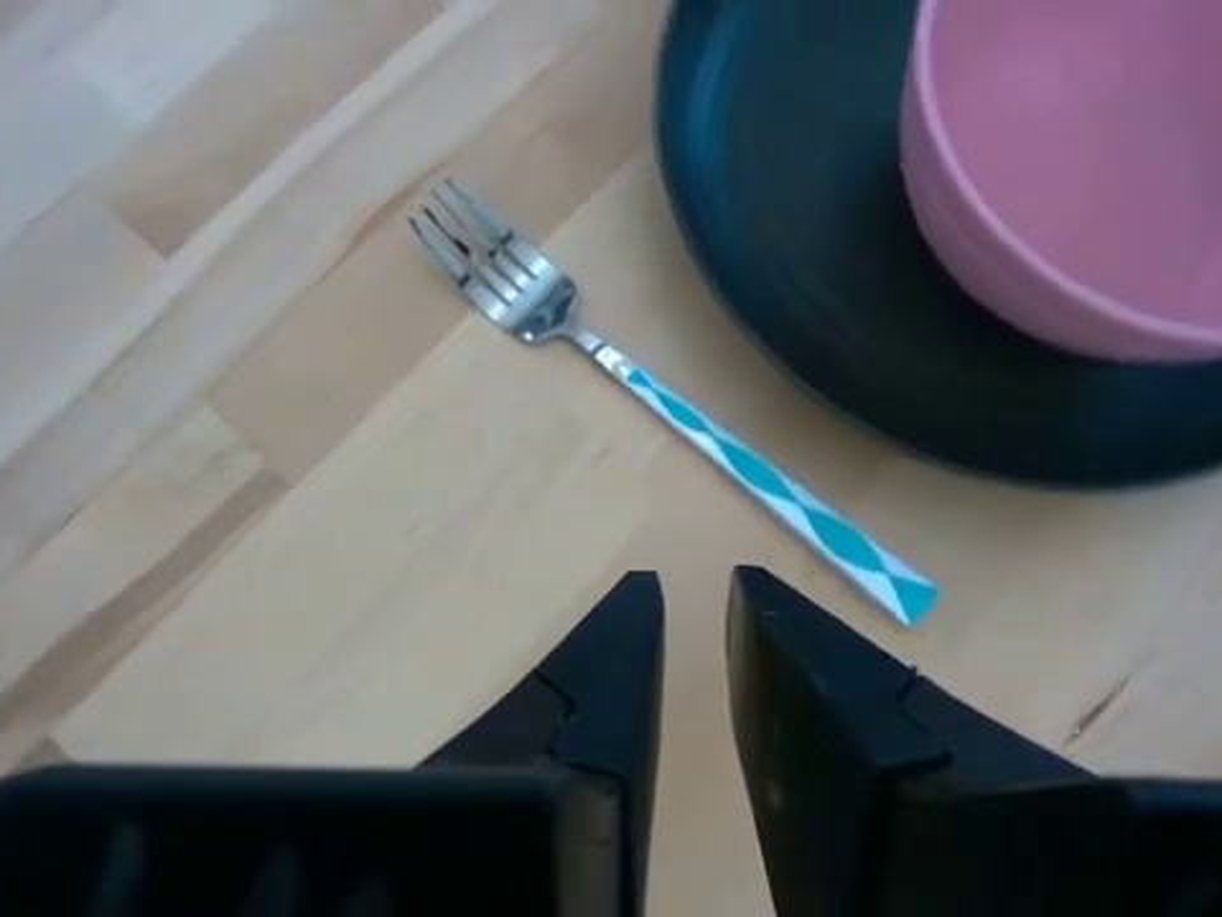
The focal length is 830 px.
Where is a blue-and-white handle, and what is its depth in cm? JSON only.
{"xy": [887, 582], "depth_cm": 26.0}
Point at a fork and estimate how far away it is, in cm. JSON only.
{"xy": [515, 284], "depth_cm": 28.5}
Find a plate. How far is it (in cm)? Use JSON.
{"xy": [780, 72], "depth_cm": 29.3}
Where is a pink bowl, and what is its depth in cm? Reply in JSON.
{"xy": [1154, 141], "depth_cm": 27.5}
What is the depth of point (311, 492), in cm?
27.4
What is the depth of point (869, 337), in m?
0.274
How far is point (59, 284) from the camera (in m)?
0.289
